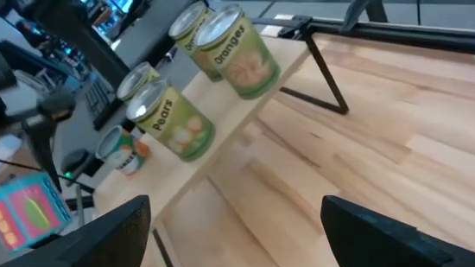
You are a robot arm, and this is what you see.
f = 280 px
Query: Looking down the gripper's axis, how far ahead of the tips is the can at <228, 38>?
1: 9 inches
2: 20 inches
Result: 1: 9 inches
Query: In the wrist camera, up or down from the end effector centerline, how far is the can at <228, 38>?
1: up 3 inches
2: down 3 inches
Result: 1: up 3 inches
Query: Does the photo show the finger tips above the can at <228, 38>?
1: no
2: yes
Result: 1: no
